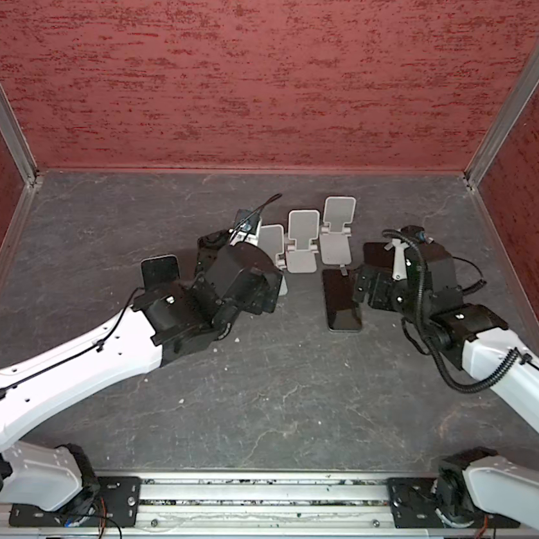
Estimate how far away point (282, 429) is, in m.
0.83
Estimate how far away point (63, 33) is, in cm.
96.1
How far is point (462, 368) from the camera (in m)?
0.60
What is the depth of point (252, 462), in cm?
80.1
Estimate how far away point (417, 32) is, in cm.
95.7
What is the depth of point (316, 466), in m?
0.80
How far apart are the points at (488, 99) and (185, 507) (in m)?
1.07
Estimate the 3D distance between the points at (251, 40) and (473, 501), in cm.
87.2
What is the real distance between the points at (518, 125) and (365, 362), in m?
0.68
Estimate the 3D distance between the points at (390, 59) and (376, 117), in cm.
15.3
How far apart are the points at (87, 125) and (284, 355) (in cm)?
71.7
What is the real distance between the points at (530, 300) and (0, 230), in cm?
126.1
